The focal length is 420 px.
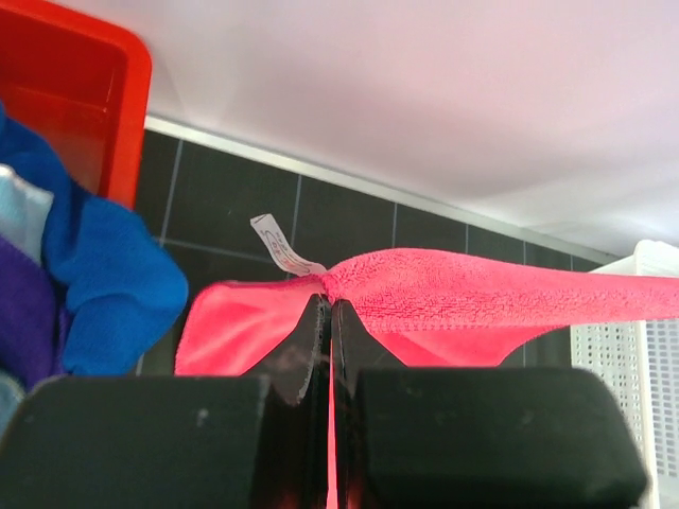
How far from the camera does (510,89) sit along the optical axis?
0.890 feet

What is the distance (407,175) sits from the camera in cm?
40.6

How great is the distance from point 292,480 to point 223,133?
0.330m

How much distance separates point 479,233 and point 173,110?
34.9cm

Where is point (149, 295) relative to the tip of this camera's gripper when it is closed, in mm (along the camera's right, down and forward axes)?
(-101, 3, 77)

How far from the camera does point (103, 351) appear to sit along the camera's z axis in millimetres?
207

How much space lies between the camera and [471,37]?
9.01 inches

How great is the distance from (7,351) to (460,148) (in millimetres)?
331

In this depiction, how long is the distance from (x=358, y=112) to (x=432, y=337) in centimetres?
18.7

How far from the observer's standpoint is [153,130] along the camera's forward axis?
1.041 ft

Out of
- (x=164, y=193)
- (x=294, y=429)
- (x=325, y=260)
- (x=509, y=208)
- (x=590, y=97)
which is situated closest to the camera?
(x=294, y=429)

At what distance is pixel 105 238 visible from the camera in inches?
8.51

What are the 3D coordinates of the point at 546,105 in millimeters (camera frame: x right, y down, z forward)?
(143, -105, 286)

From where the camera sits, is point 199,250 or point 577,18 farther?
point 199,250

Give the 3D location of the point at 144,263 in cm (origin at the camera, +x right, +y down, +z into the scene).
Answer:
(-10.7, 0.4, 22.7)

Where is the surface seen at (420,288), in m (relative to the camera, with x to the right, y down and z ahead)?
(0.034, 0.014, 0.178)

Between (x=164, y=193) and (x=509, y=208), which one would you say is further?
(x=509, y=208)

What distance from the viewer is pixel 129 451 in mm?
31

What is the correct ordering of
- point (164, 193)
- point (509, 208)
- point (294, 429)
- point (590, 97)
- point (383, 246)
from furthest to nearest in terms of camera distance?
point (509, 208), point (383, 246), point (164, 193), point (590, 97), point (294, 429)

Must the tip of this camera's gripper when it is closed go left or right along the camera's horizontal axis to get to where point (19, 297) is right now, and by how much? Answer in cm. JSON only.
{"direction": "left", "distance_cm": 14.7}

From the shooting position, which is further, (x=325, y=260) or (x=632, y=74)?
(x=325, y=260)

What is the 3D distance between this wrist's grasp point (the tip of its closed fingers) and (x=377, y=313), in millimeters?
26

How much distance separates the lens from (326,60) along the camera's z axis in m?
0.254

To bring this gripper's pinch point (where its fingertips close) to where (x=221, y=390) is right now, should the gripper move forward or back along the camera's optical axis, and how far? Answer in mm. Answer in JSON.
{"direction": "back", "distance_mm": 116}

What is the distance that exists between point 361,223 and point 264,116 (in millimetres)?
139

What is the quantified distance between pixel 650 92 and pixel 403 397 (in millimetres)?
326

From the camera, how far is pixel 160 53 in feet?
0.835
